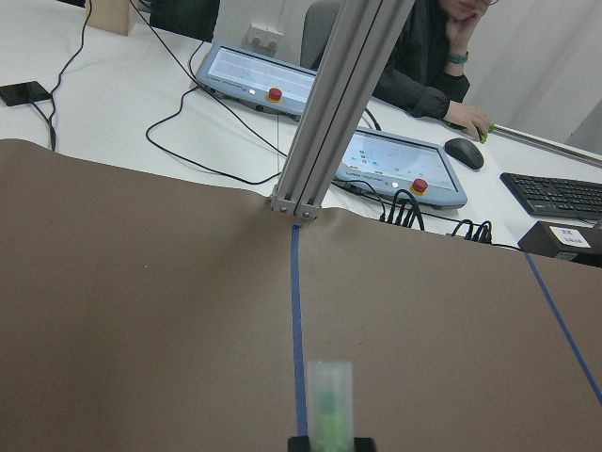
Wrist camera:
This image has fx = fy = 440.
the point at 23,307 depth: 40.4 cm
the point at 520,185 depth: 107.4 cm
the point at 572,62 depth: 205.6 cm
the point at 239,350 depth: 44.1 cm
